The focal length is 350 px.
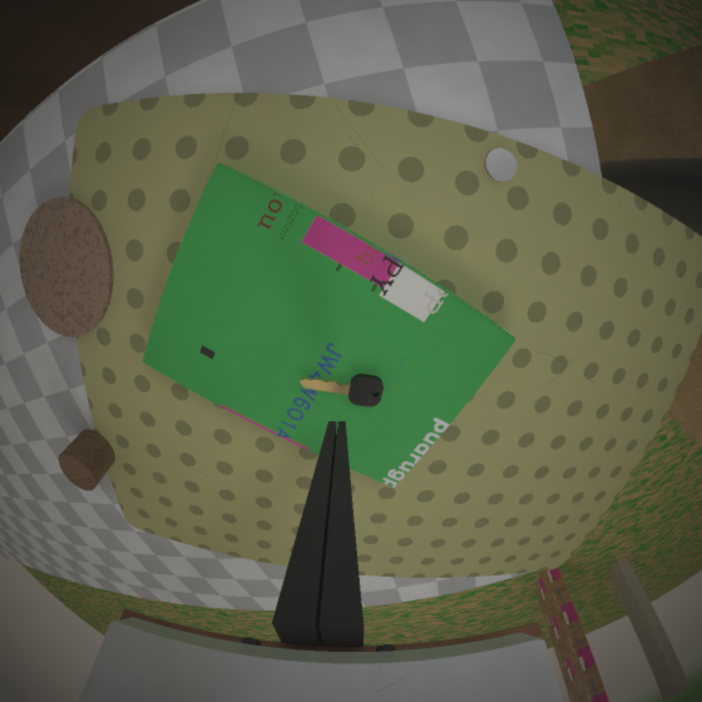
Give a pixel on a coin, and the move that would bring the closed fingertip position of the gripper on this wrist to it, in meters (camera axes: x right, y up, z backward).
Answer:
(500, 164), offset (0.086, 0.141, 0.025)

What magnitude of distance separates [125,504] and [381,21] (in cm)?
42.4

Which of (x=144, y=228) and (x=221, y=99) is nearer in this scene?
(x=221, y=99)

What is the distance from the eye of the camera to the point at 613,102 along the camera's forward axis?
36.2 cm

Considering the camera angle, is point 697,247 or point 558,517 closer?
point 697,247

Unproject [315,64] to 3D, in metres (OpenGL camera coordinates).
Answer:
(-0.019, 0.150, -0.141)

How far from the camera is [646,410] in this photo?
22.0 cm

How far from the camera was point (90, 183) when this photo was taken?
16.0 centimetres

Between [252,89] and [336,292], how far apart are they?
122 mm

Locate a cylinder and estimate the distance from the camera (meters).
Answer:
[87,459], 0.209 meters

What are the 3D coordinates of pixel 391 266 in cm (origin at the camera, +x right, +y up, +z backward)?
(2.0, 4.2, -17.0)

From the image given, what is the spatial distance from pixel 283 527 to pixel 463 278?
0.776 feet

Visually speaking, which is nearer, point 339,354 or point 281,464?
point 339,354

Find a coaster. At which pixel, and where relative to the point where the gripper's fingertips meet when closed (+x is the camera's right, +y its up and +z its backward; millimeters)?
(67,266), offset (-182, 99, 5)

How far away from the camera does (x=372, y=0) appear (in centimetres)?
12.3

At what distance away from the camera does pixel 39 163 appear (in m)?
0.152

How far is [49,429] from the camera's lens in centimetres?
24.1

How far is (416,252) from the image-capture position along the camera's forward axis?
179mm

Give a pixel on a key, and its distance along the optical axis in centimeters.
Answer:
(352, 389), 19.4 centimeters

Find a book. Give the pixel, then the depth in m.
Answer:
[315,317], 0.181 m

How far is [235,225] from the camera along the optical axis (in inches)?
6.39

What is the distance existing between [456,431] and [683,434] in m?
2.088
